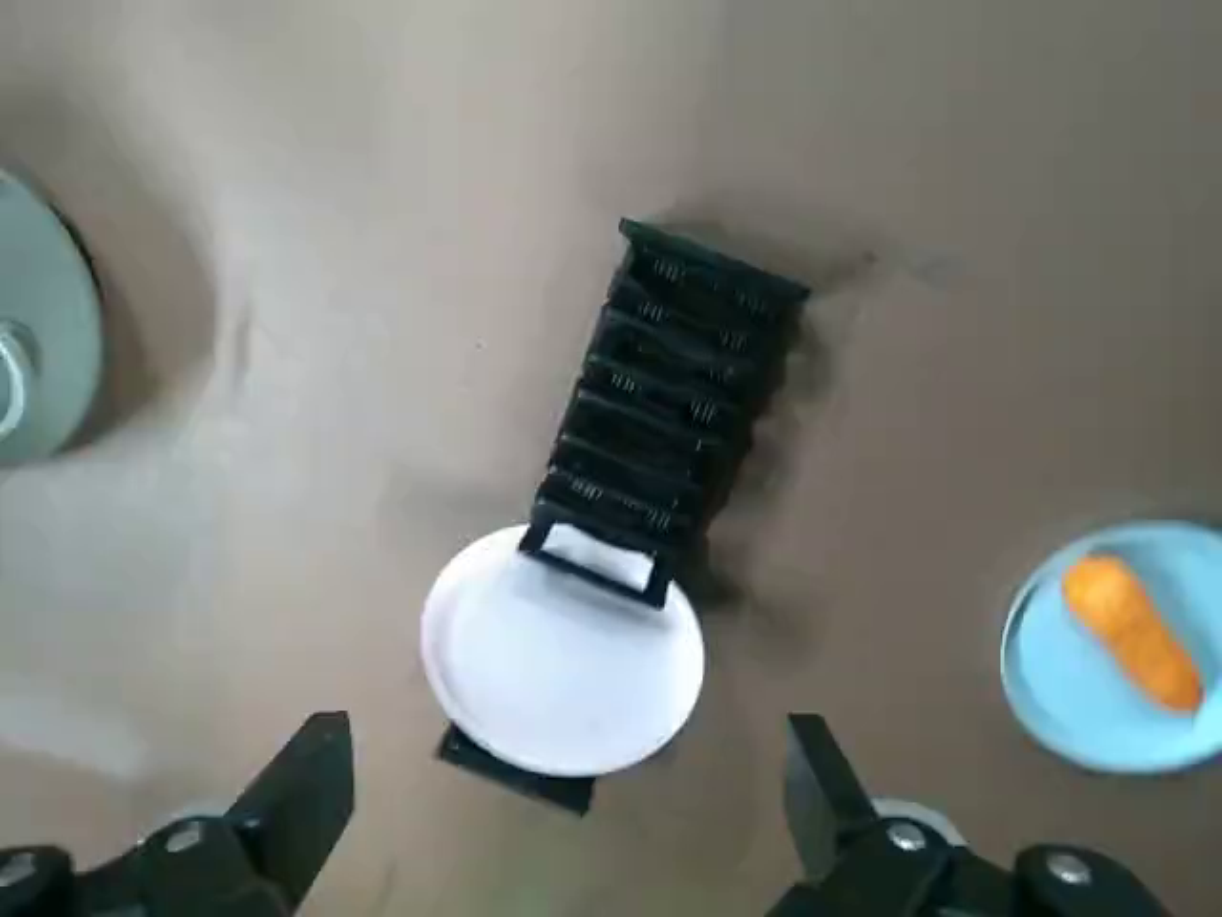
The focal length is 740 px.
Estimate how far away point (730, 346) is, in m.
0.487
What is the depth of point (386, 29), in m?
0.498
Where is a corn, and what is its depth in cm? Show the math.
Location: (1129, 631)
Opposite edges: (1112, 654), (1160, 615)
Size in the image = √((1160 - 1112)² + (654 - 615)²) = 62 px
Real size ≈ 4.0 cm
Distance = focal length × real size / size in the image = 740 × 4.0 / 62 = 47.7 cm
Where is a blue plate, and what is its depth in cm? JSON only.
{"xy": [1060, 681], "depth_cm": 53.6}
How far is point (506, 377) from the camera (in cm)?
54.3
